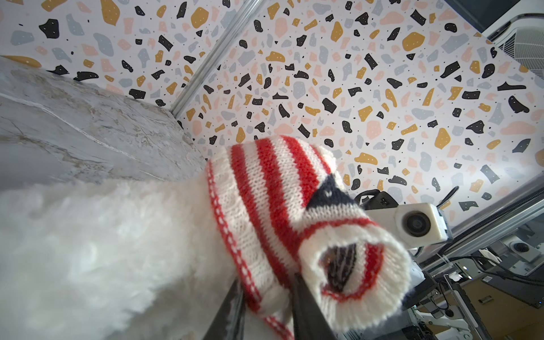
Compute the depth of the knit sweater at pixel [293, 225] in camera coordinates. In millimetres, please. Number only.
90

For the fingers to point straight at the knit sweater, how much horizontal and vertical travel is needed, in millimetres?
13 to the right, then 29 up

